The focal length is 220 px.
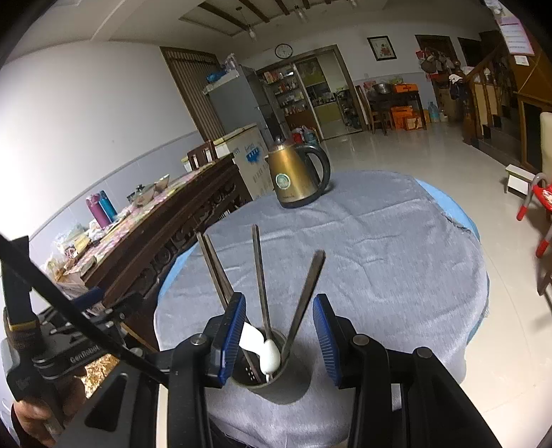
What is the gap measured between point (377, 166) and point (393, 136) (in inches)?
55.94

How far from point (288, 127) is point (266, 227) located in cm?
382.1

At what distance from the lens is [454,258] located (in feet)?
0.981

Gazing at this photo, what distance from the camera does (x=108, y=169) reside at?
132.6cm

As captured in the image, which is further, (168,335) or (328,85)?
(328,85)

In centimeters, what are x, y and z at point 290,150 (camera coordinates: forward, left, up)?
(65.2, -4.6, 22.8)

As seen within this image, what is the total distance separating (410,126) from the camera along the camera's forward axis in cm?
318.6

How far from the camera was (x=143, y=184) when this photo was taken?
1.658m

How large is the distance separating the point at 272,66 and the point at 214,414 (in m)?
5.117

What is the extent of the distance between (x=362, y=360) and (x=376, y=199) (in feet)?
1.899

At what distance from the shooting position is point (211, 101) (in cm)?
282.4

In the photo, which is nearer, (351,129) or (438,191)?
(438,191)

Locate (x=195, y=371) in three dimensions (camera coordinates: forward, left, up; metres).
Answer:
(0.061, 0.029, -0.052)

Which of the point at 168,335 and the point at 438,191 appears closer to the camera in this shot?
the point at 168,335

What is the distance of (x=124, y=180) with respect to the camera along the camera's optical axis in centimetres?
147.4

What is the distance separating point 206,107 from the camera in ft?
9.017

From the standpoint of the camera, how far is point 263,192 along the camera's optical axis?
241.7 cm

